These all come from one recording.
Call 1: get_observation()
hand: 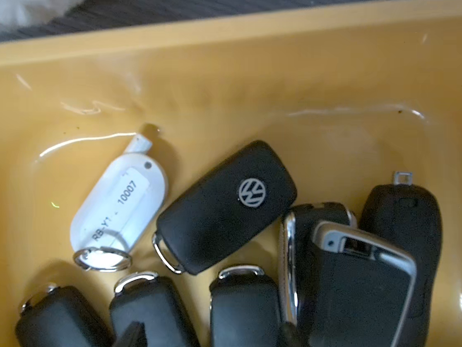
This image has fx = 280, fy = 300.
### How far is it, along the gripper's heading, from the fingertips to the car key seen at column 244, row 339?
15 mm.

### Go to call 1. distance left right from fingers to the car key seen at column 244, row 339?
Right 10 mm.

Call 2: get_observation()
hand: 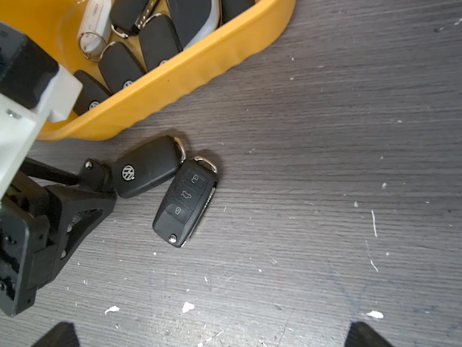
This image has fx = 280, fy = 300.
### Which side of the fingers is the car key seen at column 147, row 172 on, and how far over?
Left 62 mm.

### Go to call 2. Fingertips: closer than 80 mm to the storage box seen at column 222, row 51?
No.

